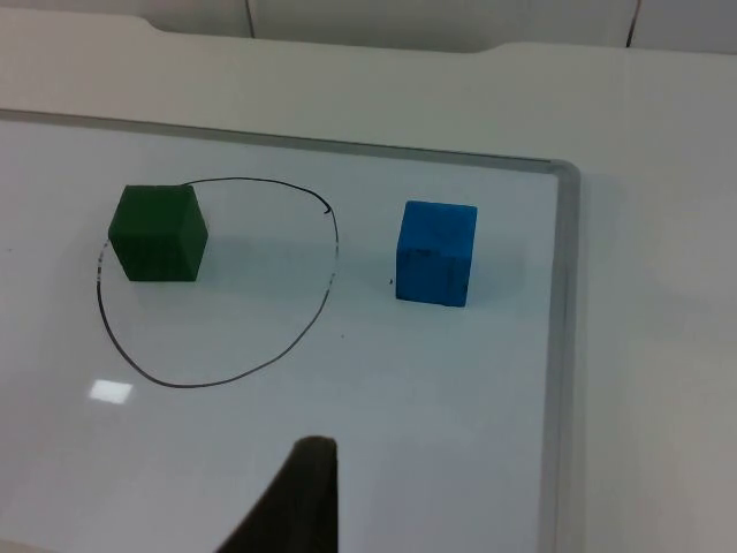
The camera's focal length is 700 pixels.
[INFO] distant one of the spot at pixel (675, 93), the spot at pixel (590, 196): spot at pixel (675, 93)
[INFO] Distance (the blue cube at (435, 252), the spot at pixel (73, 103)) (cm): 43
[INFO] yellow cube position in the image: not in view
